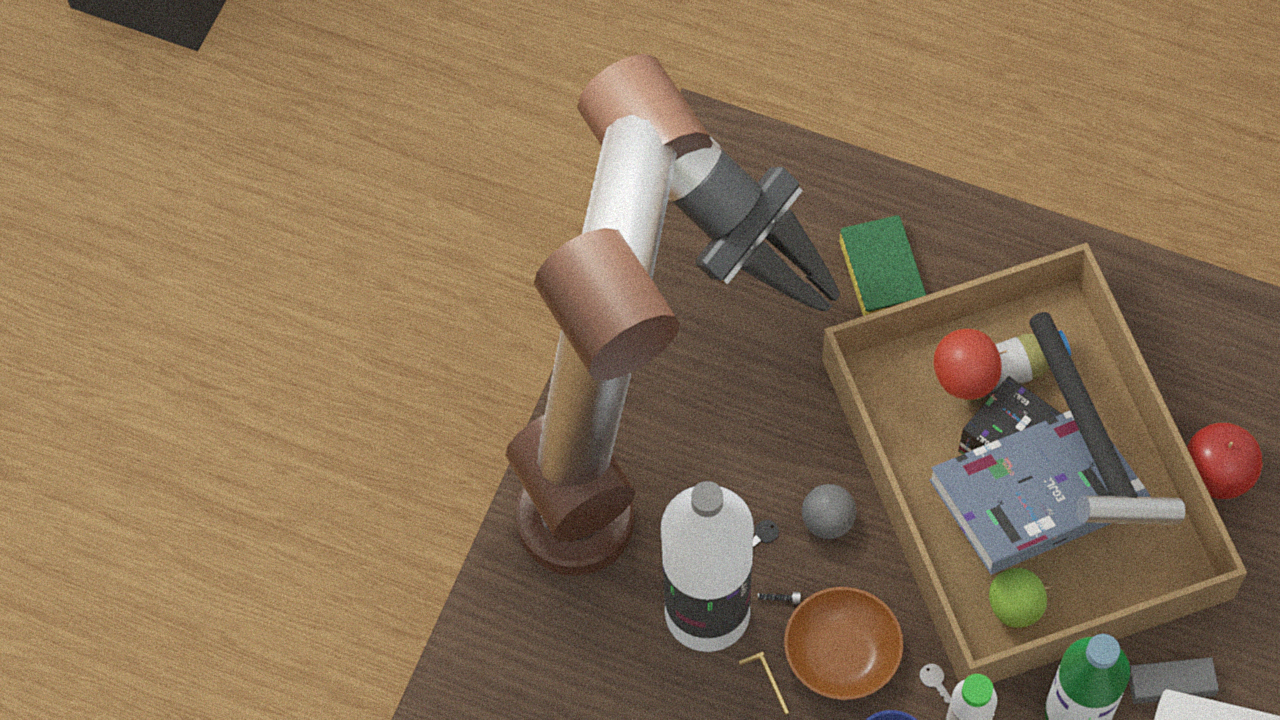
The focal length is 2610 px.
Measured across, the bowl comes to 0.12 meters.
